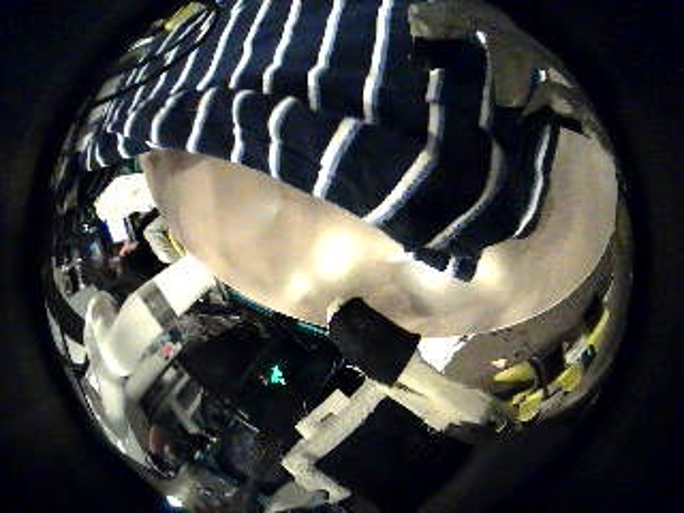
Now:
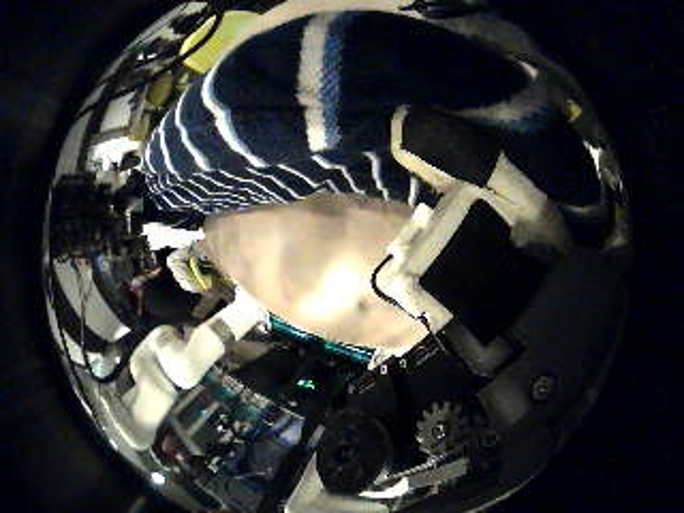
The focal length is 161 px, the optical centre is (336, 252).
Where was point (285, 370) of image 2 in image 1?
[246, 357]
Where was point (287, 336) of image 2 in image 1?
[251, 310]
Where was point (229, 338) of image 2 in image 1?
[166, 310]
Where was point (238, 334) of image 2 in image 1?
[182, 304]
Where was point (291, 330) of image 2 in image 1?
[253, 303]
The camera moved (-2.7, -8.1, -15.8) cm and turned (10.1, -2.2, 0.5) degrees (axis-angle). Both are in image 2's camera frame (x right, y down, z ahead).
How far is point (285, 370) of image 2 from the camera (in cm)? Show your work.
Match in image 1: (246, 357)
Lens distortion: too large to triangulate
Depth by eye ≈ 39.8 cm
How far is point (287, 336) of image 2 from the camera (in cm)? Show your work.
Match in image 1: (251, 310)
Lens distortion: too large to triangulate
Depth by eye ≈ 46.3 cm
